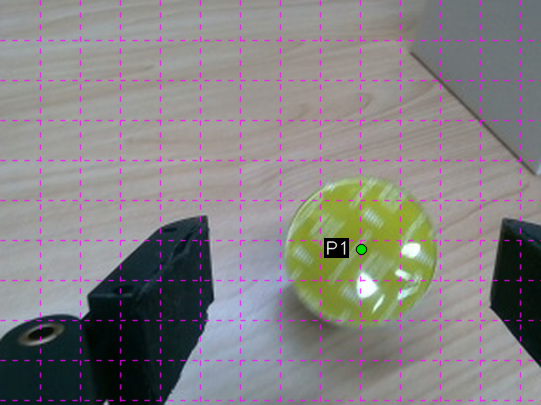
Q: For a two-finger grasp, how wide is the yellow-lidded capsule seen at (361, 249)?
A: The yellow-lidded capsule seen at (361, 249) has a width of 0.053 m.
